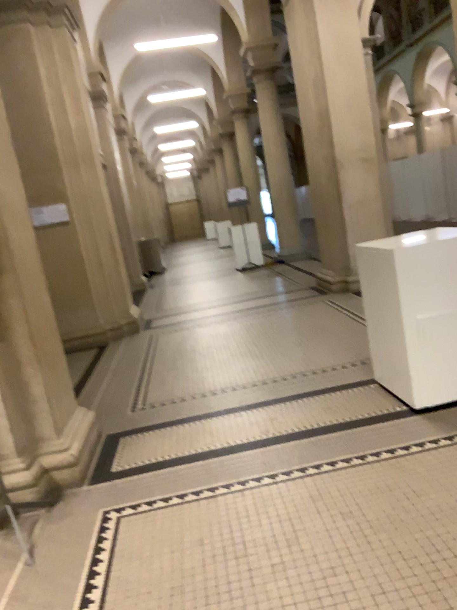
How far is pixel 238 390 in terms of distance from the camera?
156 inches

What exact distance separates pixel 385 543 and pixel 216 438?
4.55 feet

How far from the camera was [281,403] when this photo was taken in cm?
357

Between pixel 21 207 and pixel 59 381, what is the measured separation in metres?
1.06

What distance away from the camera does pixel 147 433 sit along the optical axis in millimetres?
3465

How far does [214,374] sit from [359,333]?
1.46 metres

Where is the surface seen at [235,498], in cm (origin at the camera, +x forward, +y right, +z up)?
(250, 3, -95)

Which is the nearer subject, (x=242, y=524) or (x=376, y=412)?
(x=242, y=524)

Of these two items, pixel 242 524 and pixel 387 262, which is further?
pixel 387 262

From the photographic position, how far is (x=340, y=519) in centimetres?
219

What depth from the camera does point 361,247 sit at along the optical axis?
315cm

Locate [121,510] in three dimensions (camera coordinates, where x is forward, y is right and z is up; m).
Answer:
(2.57, -0.54, -1.04)

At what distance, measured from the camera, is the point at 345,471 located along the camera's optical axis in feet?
8.34

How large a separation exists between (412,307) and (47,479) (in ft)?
7.36

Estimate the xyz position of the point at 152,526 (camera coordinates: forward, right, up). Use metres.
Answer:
(2.39, -0.36, -1.04)

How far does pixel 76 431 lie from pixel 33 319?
0.73 metres

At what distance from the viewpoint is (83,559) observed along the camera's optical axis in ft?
7.36

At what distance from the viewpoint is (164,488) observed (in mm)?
2705

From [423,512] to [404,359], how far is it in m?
1.04

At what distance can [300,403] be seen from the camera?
3508 mm
